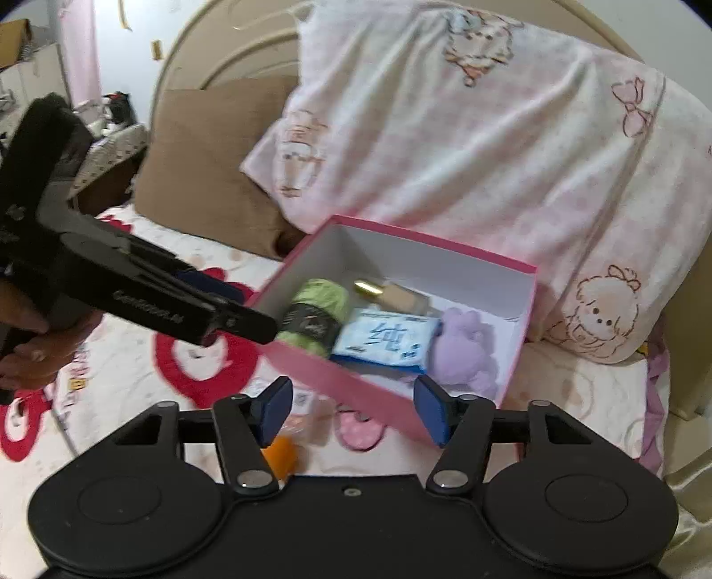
Sweeping the purple plush closer to the green yarn ball: fingers go on which side of the purple plush, right or left, in the camera view? -> right
If every pixel's y were replaced by height minus y, which side would the brown pillow near (x=209, y=165) land on, right or left? -> left
Which side of the green yarn ball needs a block so the purple plush can't slide sideways into it, left or right, from the camera's view? -> right
